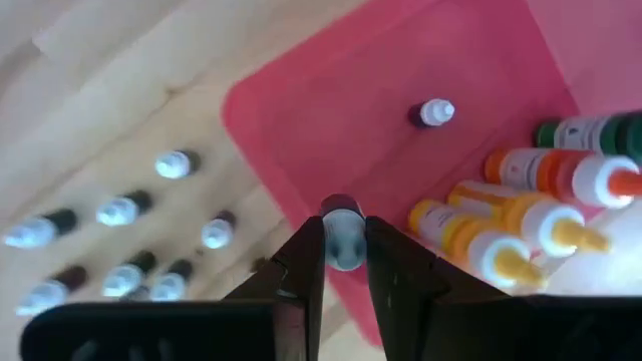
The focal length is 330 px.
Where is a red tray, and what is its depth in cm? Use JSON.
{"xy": [328, 140], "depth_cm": 24.9}
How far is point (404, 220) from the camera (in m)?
0.262
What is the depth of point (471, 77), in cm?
25.6
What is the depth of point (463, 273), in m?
0.069
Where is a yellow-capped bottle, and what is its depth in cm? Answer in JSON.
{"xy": [545, 221], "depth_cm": 17.0}
